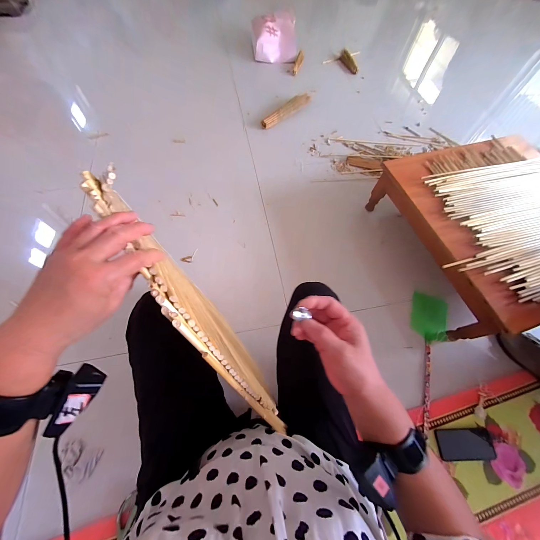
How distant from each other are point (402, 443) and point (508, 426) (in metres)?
0.78

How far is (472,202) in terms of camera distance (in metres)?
0.81

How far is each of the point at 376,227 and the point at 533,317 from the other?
62.1cm

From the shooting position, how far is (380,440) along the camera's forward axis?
273mm

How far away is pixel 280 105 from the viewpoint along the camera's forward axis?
4.637ft

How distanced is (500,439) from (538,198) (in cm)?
80.9

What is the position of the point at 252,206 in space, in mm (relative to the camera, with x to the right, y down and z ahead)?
(-83, -299, 1096)

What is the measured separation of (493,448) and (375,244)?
31.88 inches

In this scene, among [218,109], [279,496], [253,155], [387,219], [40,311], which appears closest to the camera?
[40,311]

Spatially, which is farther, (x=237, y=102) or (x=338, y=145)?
(x=237, y=102)

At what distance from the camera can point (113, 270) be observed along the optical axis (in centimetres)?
22.4

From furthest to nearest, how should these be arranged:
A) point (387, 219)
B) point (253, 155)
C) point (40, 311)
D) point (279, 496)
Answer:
point (253, 155), point (387, 219), point (279, 496), point (40, 311)

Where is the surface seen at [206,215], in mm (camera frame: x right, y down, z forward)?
(-291, -252, 1079)

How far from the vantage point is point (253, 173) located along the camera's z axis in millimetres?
1187

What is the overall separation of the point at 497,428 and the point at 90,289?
1.10 meters

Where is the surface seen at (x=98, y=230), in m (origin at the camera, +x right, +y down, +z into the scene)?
(-0.174, -0.040, 0.238)

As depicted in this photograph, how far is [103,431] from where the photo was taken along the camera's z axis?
27.31 inches

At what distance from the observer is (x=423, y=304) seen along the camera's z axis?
2.851ft

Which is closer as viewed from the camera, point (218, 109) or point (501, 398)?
point (501, 398)

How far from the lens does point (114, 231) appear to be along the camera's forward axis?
0.779 ft

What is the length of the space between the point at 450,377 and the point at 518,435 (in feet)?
1.28

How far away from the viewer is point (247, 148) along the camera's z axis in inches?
50.68

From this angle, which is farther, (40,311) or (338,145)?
(338,145)
